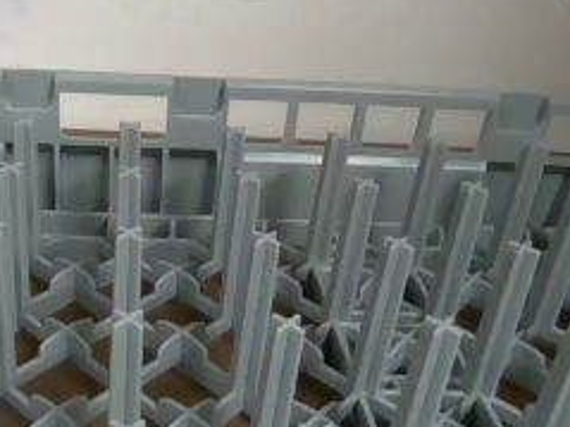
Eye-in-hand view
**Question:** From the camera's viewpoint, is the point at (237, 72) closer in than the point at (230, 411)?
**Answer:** nope

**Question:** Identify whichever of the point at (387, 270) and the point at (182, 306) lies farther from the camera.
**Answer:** the point at (182, 306)

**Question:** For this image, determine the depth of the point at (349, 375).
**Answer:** 0.352 m

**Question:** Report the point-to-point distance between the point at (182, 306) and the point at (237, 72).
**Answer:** 0.259 m

